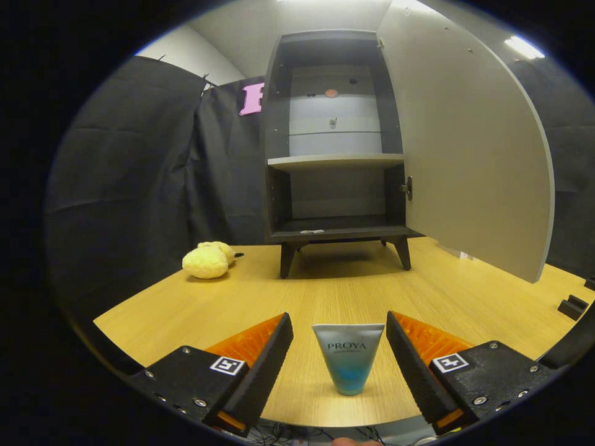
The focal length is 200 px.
Can you tell me which is farther away, the cabinet @ column 336, row 136 or the spot at pixel column 475, row 191? -> The cabinet @ column 336, row 136 is the farther one.
If I'm looking through this camera, how far away is the spot at pixel column 443, row 165? Give it in inches. -> About 9.7 inches.
What's the straight distance from the spot at pixel column 235, row 218 over to the cabinet @ column 336, row 136? Give it in inches. -> That's roughly 23.6 inches.
Depth reading at the spot at pixel column 235, row 218? Give it in inches. -> I'd say 36.7 inches.
what is distance of the spot at pixel column 457, row 324 to the camera
Give it in inches. -> The camera is 7.8 inches from the spot at pixel column 457, row 324.
Tell me the distance from the viewpoint to the spot at pixel column 227, row 256. Give it in inches. -> 23.6 inches, roughly.
